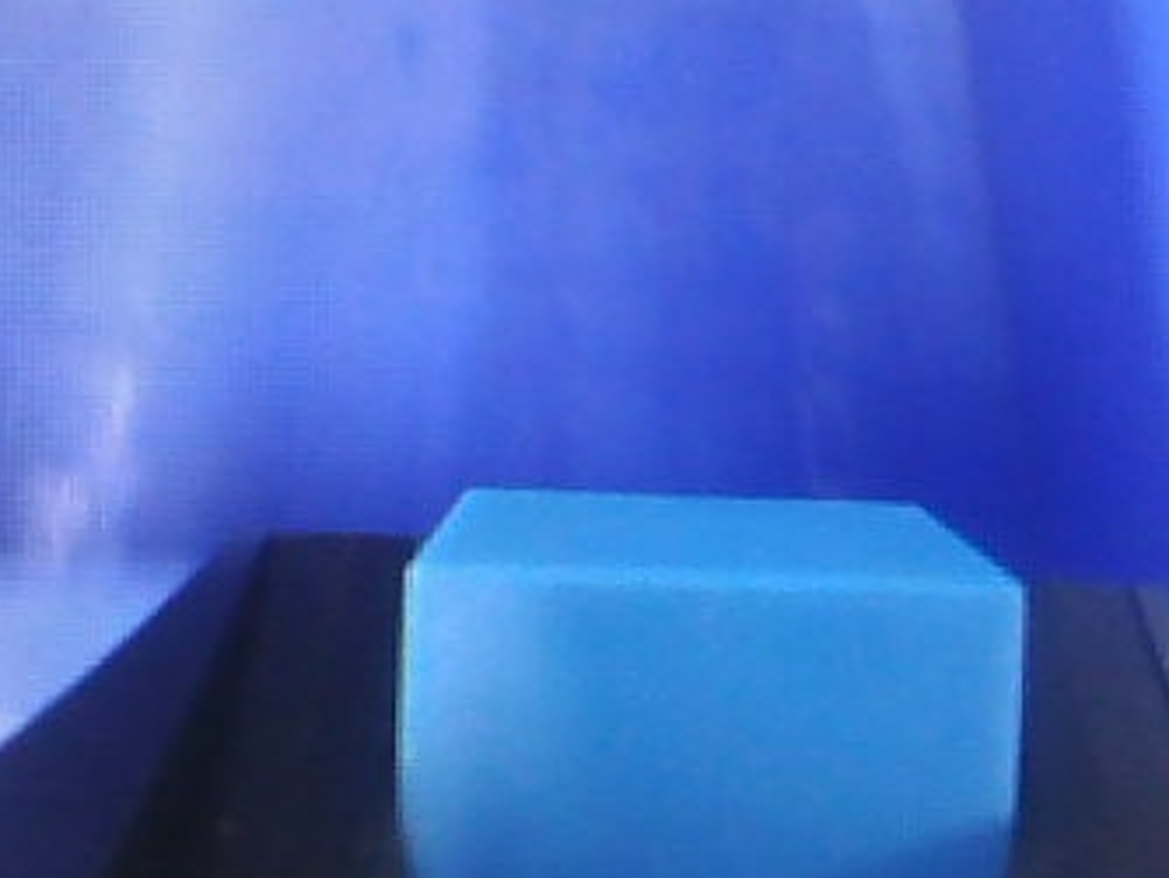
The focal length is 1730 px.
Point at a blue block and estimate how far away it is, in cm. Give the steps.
Position in the image: (712, 739)
Edge pixels: (407, 833), (1002, 853)
Size in pixels = sqrt((1002 - 407)^2 + (853 - 833)^2) = 595 px
True size ≈ 3.1 cm
Depth = focal length * true size / size in pixels = 1730 * 3.1 / 595 = 9.0 cm
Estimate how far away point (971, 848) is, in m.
0.092
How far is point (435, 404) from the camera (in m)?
0.424
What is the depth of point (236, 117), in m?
0.466
